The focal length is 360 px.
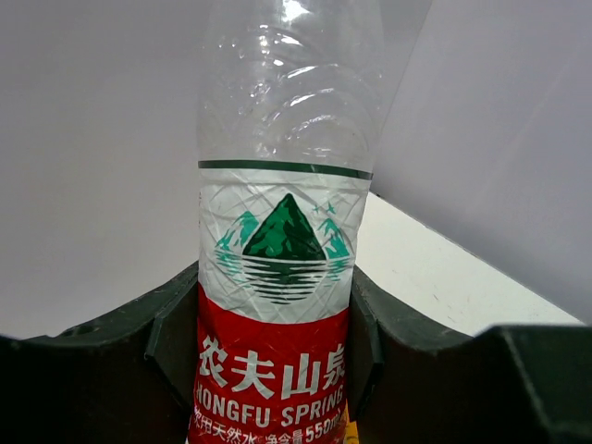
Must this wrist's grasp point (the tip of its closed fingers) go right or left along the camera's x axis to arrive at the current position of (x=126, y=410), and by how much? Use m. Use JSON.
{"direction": "left", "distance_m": 0.024}

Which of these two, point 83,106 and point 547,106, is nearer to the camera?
point 83,106

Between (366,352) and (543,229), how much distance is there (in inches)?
29.54

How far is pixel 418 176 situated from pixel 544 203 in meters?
0.24

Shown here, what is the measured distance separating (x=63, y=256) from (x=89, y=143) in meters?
0.12

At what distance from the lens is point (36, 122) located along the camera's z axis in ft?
0.93

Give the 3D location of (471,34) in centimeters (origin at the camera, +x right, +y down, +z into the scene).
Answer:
(31.6, -33.1, 62.2)

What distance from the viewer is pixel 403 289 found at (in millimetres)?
601

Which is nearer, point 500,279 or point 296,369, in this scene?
point 296,369

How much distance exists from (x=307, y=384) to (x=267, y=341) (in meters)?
0.02

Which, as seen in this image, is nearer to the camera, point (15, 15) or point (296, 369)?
point (296, 369)

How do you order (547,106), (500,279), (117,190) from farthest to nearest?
(500,279)
(547,106)
(117,190)

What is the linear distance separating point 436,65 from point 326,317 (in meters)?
0.72

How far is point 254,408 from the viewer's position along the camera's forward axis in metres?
0.09

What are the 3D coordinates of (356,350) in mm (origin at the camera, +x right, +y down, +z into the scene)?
(16, 29, 84)

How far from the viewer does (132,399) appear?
0.06 m

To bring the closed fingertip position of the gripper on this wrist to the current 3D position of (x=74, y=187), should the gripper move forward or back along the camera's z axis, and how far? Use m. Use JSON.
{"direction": "forward", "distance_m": 0.185}

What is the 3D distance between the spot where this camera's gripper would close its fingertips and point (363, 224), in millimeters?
583

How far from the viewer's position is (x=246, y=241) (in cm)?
9.2

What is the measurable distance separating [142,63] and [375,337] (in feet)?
1.10

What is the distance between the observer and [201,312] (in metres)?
0.10

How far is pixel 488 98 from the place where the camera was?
0.64m

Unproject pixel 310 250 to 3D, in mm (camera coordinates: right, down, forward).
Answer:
(5, 6, 92)

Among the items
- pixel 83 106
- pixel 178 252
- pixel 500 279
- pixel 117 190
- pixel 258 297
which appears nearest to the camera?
pixel 258 297

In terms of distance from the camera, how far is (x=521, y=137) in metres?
0.63

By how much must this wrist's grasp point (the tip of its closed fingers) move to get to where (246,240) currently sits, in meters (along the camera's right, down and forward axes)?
(-0.005, -0.013, -0.057)

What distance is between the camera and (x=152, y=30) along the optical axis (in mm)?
312
